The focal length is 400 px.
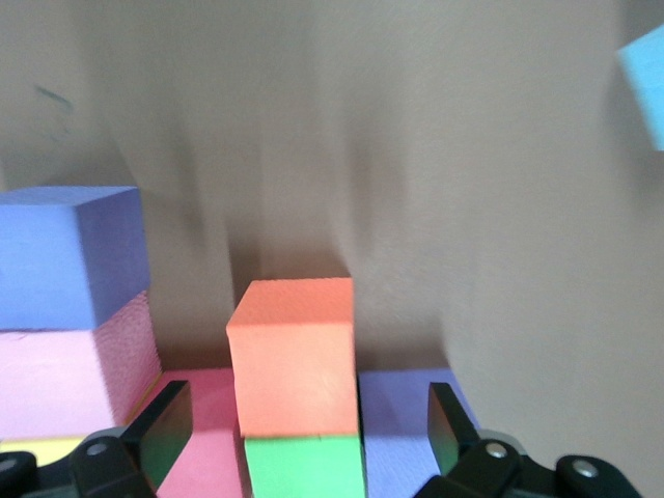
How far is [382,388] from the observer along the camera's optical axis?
9.45 inches

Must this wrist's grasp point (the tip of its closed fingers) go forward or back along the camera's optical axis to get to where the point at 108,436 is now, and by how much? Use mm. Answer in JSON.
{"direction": "back", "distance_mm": 53}

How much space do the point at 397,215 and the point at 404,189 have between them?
1.5 cm

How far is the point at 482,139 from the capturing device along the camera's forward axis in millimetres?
215

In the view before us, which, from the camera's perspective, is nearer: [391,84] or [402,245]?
[391,84]

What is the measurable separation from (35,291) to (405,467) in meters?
0.195

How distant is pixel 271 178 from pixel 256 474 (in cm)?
15.5

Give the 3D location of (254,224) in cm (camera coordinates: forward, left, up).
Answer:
(23.0, 4.6, 1.6)

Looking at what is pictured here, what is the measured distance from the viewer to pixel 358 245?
233 mm

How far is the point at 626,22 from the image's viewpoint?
0.643 ft

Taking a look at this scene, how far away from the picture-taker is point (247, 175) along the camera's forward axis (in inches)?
8.74

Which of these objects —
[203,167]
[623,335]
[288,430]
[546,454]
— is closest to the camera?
[288,430]

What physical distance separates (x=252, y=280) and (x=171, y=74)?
0.120 metres

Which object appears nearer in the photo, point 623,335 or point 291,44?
point 291,44

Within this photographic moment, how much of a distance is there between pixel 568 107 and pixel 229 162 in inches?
7.15

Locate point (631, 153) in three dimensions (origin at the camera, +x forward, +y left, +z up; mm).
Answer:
(214, -159, 54)

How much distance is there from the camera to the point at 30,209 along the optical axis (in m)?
0.167

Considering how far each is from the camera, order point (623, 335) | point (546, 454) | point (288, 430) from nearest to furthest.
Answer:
point (288, 430) → point (623, 335) → point (546, 454)

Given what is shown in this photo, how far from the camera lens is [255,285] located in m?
0.231

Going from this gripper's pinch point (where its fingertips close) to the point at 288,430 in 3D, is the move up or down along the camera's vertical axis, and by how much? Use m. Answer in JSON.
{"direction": "down", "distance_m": 0.024}

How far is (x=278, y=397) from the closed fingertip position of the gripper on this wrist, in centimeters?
3.2

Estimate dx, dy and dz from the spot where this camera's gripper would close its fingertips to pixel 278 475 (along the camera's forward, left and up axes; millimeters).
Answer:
(40, 19, -51)

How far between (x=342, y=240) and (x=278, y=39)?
11.0 cm

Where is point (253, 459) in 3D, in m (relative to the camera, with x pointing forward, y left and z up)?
(0.201, 0.041, -0.103)

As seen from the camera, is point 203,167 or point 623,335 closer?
point 203,167

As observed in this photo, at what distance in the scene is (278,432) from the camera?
196mm

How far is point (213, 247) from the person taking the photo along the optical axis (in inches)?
9.22
